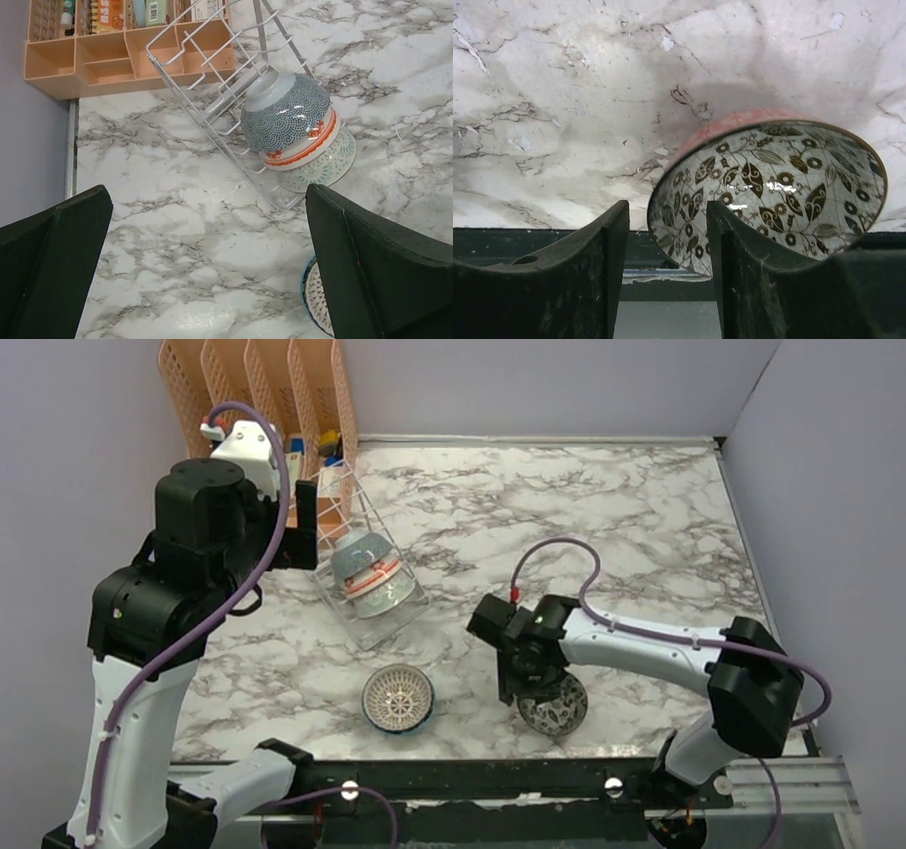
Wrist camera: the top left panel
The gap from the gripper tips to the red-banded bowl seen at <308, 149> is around 0.26 m.
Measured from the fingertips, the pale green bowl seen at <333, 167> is 0.29 m away.
